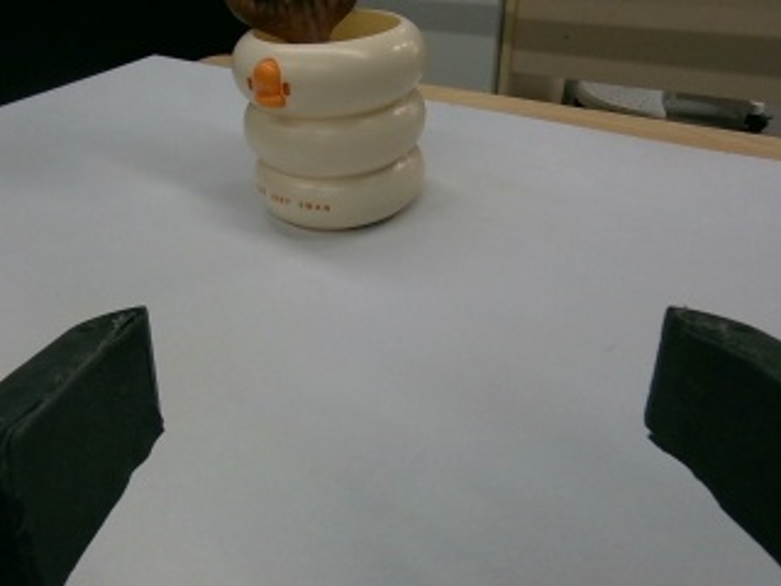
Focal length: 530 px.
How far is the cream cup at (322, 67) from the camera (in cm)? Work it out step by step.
True size: about 9.5 cm
Opposite edges: (237, 84), (424, 48)
Size in pixels = sqrt((424 - 237)^2 + (84 - 48)^2) = 190 px
Depth = focal length * true size / size in pixels = 530 * 9.5 / 190 = 26.5 cm
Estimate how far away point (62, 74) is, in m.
0.976
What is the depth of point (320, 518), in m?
0.170
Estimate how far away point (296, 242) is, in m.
0.298
